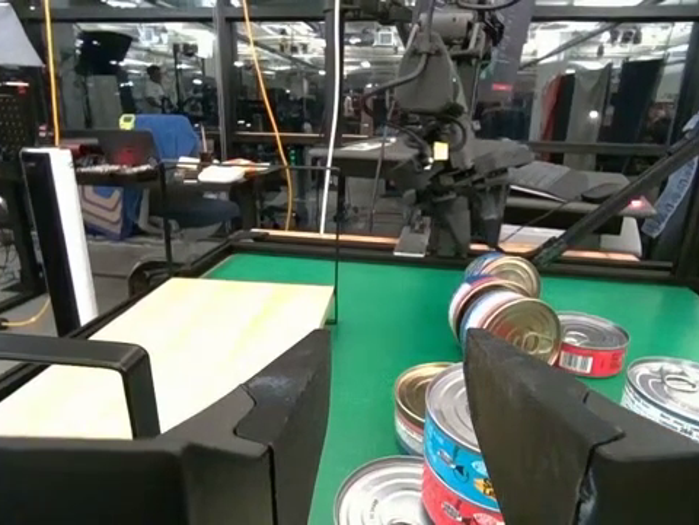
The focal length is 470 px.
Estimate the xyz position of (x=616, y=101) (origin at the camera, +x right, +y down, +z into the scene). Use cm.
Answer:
(186.5, -112.3, 324.1)

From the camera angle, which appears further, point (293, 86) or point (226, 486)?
point (293, 86)

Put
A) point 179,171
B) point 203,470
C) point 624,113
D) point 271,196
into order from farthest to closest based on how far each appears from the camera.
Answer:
point 624,113
point 271,196
point 179,171
point 203,470

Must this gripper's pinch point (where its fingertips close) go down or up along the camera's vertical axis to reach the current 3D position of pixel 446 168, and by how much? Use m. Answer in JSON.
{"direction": "up", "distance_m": 0.128}

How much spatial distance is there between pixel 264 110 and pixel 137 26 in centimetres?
116.6

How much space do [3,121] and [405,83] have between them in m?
2.230

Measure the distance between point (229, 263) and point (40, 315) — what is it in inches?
88.24

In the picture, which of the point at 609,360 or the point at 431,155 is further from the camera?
the point at 431,155

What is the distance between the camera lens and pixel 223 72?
3462 mm

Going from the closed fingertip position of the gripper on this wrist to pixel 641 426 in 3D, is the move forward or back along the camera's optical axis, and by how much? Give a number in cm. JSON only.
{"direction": "back", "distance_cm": 4.8}

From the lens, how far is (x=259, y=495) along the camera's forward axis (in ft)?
0.176

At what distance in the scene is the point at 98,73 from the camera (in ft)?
12.415

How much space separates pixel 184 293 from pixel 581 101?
3.530 meters

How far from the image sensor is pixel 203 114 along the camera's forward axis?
12.021 ft

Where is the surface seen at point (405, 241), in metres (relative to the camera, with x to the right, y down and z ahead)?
(0.096, -0.036, 0.810)

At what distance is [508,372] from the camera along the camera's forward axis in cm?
8.0

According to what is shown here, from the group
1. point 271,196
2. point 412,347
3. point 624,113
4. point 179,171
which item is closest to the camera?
point 412,347

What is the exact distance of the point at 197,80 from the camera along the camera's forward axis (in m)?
3.605

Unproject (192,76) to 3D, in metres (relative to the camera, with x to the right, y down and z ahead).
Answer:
(-1.191, -1.414, 3.608)

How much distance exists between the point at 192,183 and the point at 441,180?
1630mm

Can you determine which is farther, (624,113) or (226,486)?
(624,113)

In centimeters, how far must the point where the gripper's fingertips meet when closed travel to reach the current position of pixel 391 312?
47.8

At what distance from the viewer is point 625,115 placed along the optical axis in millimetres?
3244

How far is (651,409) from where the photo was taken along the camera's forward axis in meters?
0.305

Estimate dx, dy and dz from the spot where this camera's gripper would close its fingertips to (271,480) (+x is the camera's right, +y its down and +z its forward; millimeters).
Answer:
(-22, 7, -51)

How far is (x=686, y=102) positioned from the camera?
308.0 centimetres

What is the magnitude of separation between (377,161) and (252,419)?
1060 mm
